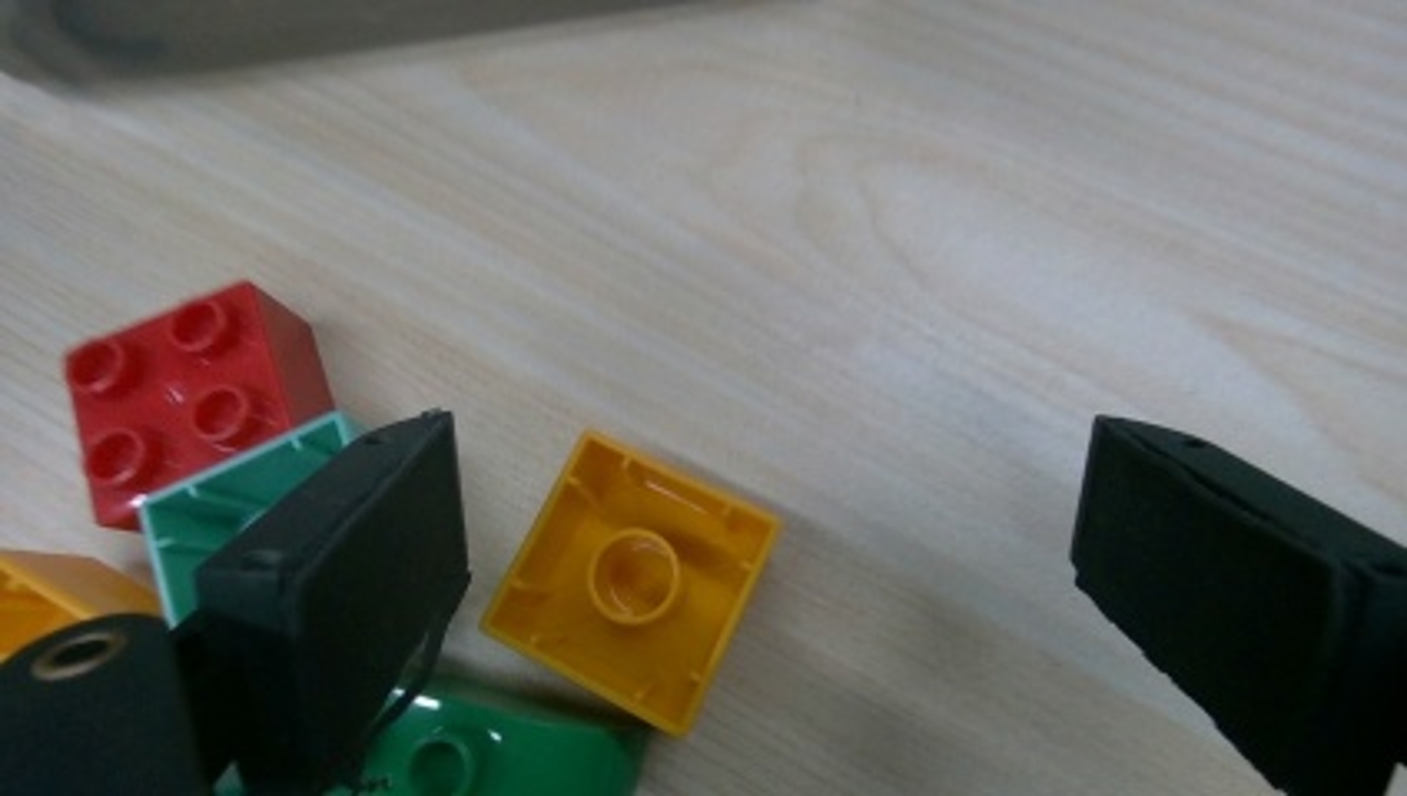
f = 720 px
The width across the orange block located at [622, 595] works out to 31 mm.
From the orange block located at [622, 595] to the red block located at [197, 383] it is 77 mm.
From the viewpoint of this photo, the red block located at [197, 383] is 115 mm away.
